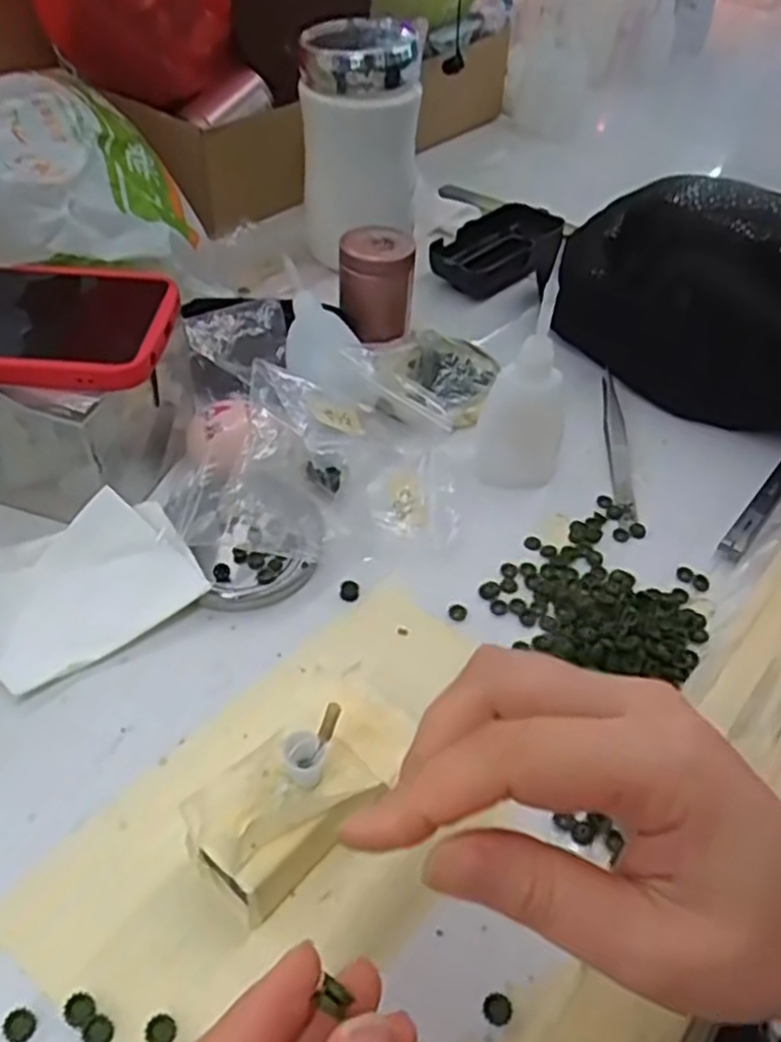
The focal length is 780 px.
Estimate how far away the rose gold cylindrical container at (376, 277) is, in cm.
47.9
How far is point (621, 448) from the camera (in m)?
0.432
